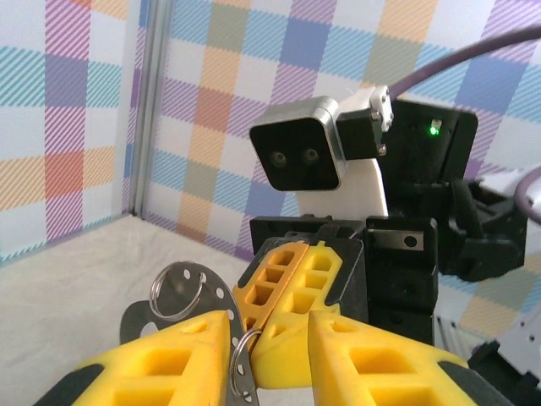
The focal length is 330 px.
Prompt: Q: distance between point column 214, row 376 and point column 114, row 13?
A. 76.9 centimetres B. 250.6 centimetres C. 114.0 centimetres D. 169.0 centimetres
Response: A

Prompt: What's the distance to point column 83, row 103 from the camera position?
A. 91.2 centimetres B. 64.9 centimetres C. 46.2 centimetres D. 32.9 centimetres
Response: B

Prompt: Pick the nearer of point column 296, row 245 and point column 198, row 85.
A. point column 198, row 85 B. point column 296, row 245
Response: B

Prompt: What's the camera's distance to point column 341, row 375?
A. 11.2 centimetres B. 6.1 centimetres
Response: B

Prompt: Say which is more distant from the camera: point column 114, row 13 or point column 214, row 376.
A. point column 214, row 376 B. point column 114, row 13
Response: B

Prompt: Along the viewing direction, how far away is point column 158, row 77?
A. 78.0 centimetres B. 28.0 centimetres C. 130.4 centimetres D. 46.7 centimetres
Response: A

